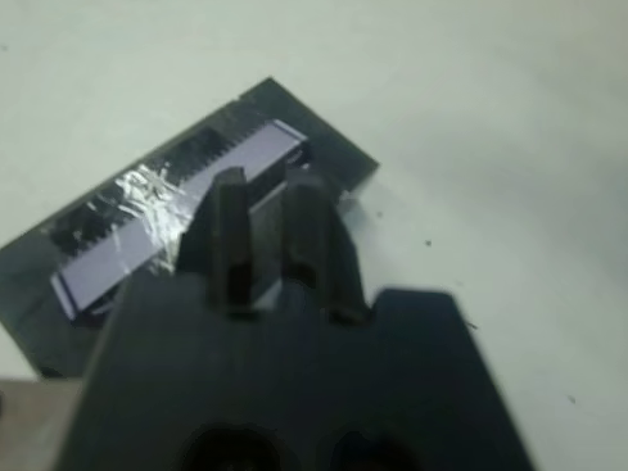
Prompt: Find the distance between the surface at [525, 236] and the camera. Tell me briefly.
Response: 0.144 m, roughly.

Prompt: Which is farther out, the surface at [483, 213] or the surface at [622, 161]? Tell me briefly.
Response: That's the surface at [622, 161].

Prompt: Tell me whether the surface at [533, 94] is closer to the camera than the surface at [520, 209].
Response: No

